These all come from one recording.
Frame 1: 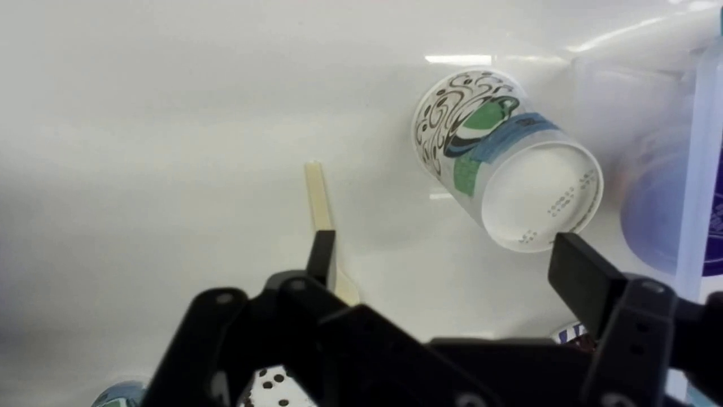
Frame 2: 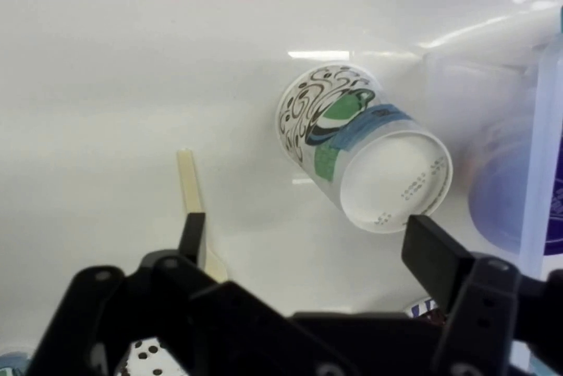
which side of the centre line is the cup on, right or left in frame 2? right
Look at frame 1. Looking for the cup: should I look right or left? right
